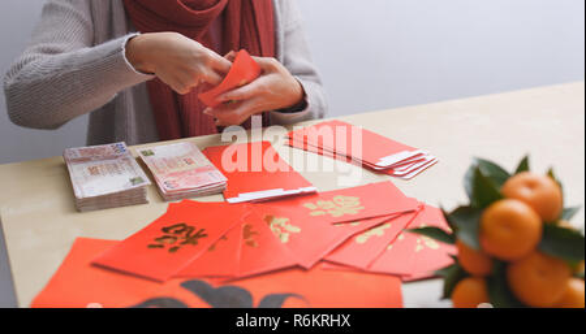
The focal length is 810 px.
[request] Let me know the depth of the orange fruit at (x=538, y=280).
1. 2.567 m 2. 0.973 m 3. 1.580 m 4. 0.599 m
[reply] 4
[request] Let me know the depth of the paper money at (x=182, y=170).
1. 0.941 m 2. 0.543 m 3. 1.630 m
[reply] 1
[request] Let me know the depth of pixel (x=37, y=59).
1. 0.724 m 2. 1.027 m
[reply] 2
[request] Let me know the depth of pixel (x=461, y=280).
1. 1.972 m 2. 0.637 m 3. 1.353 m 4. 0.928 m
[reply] 2
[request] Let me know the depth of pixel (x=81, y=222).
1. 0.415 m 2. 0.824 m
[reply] 2
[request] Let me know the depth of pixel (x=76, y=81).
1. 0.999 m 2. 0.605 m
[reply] 1
